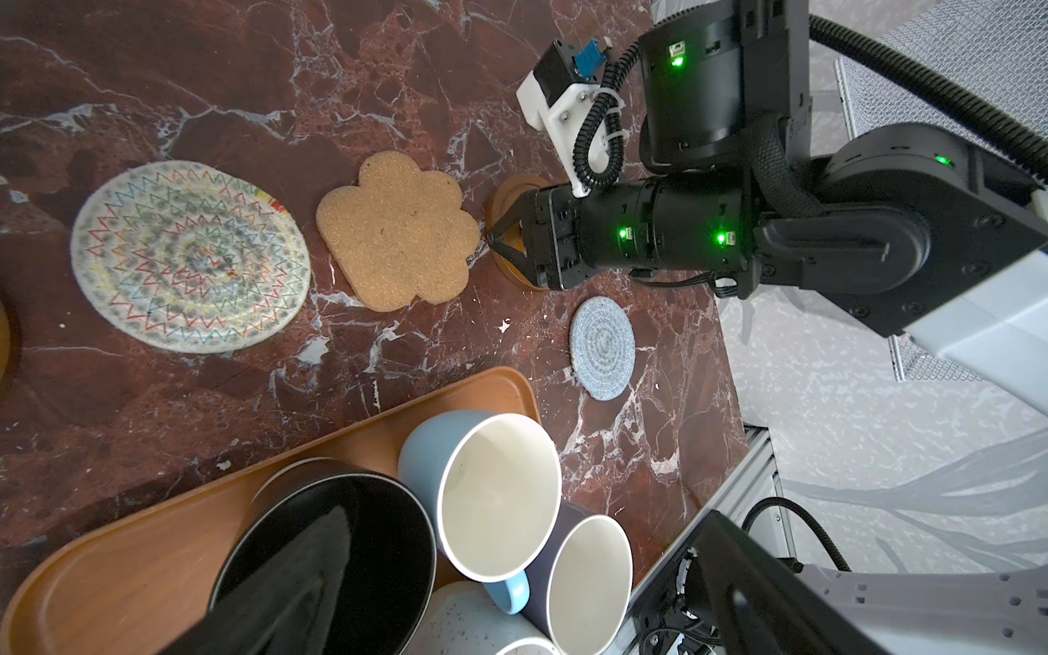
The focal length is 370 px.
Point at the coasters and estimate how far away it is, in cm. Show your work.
Pixel: (397, 230)
Edge pixels: (341, 268), (461, 198)
Apparent span = √((461 - 341)² + (268 - 198)²) = 139 px
True span ≈ 11.5 cm
Distance = focal length × true span / apparent span = 370 × 11.5 / 139 = 30.6 cm
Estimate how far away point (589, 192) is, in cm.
25.6
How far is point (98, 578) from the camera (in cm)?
18.3
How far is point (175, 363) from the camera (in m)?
0.210
